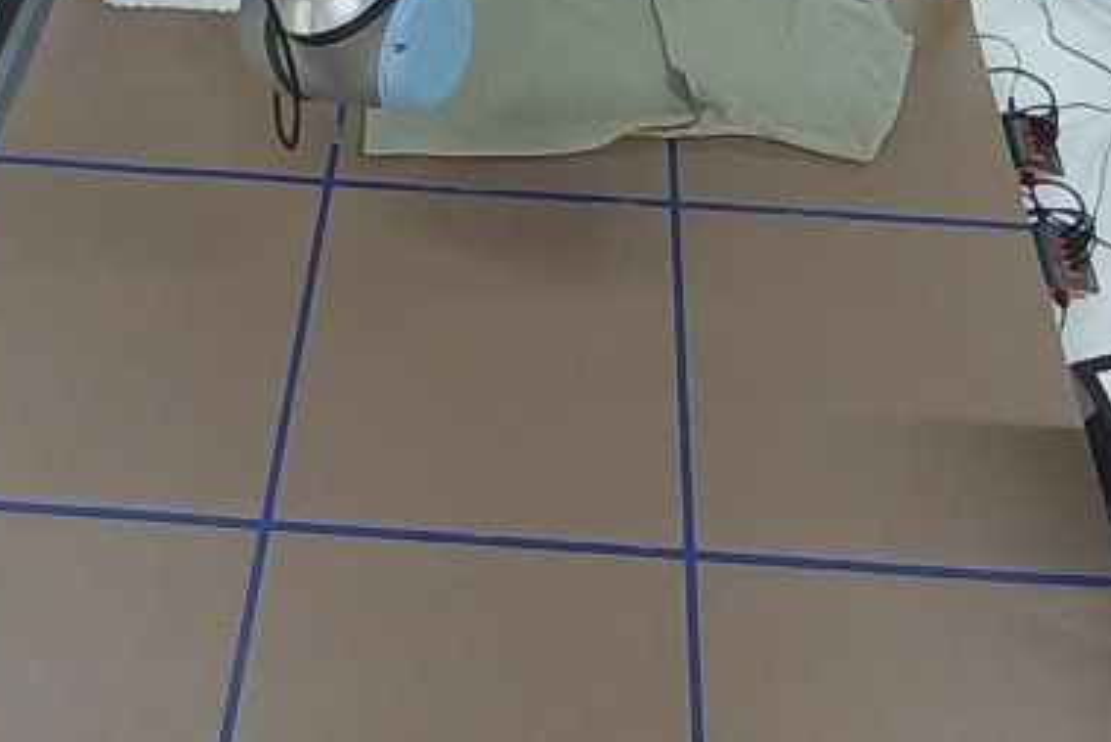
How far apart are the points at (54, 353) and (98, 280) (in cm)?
9.7
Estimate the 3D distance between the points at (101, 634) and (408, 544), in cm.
28.3
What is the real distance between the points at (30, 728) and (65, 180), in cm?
59.4
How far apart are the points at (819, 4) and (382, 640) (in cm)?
96.3
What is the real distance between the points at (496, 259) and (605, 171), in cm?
17.8
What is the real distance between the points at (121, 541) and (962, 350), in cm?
86.4
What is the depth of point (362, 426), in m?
1.083
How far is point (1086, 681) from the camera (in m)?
0.944
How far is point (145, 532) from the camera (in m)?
1.016
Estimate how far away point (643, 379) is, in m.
1.115
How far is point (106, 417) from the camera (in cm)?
108.6
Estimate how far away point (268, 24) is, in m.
0.908
